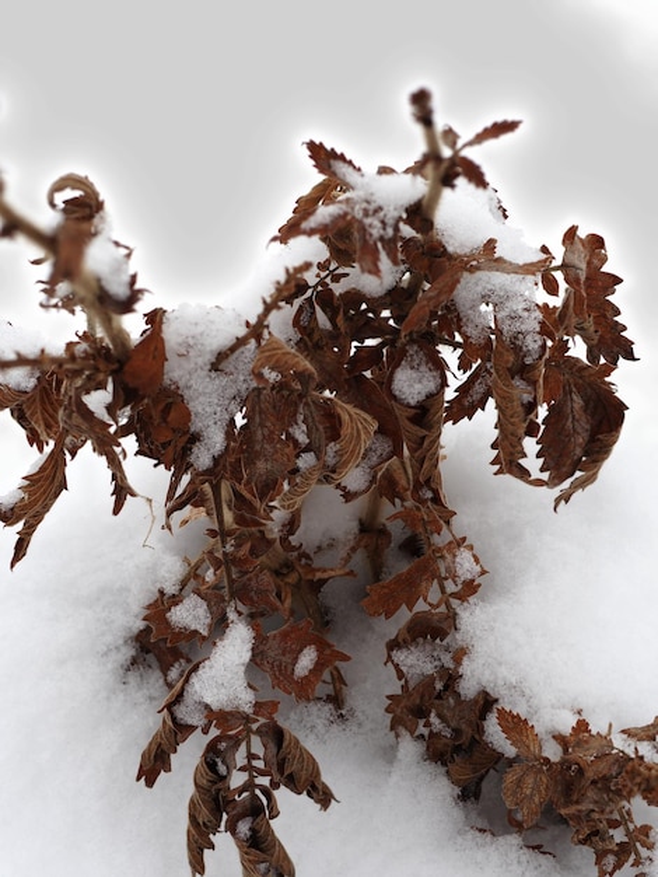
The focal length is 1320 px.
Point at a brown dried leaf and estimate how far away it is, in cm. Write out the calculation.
Location: (266, 442)
Endpoints: (261, 503), (272, 387)
Span in the image = sqrt((272 - 261)**2 + (503 - 387)**2) = 117 px
Real span ~ 3.6 cm
Distance = focal length * real span / span in the image = 1320 * 3.6 / 117 = 40.6 cm
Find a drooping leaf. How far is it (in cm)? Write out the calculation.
Location: (578, 423)
Endpoints: (567, 500), (583, 362)
Span in the image = sqrt((583 - 567)**2 + (500 - 362)**2) = 139 px
Real span ~ 4.5 cm
Distance = focal length * real span / span in the image = 1320 * 4.5 / 139 = 42.7 cm
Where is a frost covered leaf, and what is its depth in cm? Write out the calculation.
Location: (510, 411)
Endpoints: (500, 332), (515, 477)
Span in the image = sqrt((515 - 500)**2 + (477 - 332)**2) = 146 px
Real span ~ 4.6 cm
Distance = focal length * real span / span in the image = 1320 * 4.6 / 146 = 41.6 cm
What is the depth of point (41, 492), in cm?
42.5
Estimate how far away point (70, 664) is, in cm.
52.3
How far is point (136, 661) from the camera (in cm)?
52.9
